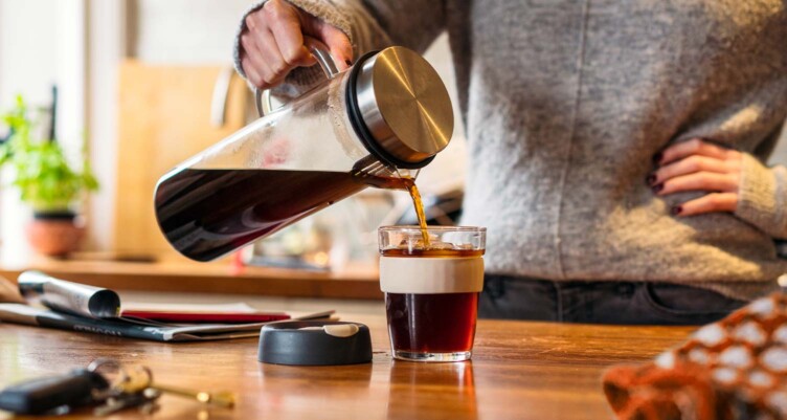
Please check if the drinking glass's width goes beyond 0.04 metres.
a) No
b) Yes
b
Can you estimate how wide the terracotta pot actually is?
a) 0.11 metres
b) 0.21 metres
a
Quick check: width of the stainless steel lid at (404, 105)?
a) 0.09 metres
b) 0.05 metres
c) 0.17 metres
a
If you measured from the camera, would the terracotta pot or the drinking glass be closer?
a) the terracotta pot
b) the drinking glass
b
Which is nearer in depth, the metal key at (147, 383) or the stainless steel lid at (404, 105)?
a) the stainless steel lid
b) the metal key
b
How long is the metal key at (147, 383) physically?
a) 0.04 metres
b) 0.01 metres
c) 0.02 metres
d) 0.08 metres
d
How much distance separates the camera from the black plastic lid at (315, 343)?
a) 3.92 metres
b) 2.15 metres
c) 1.18 metres
d) 0.65 metres
c
length the black plastic lid at (315, 343) please
a) 0.18 metres
b) 0.12 metres
c) 0.09 metres
c
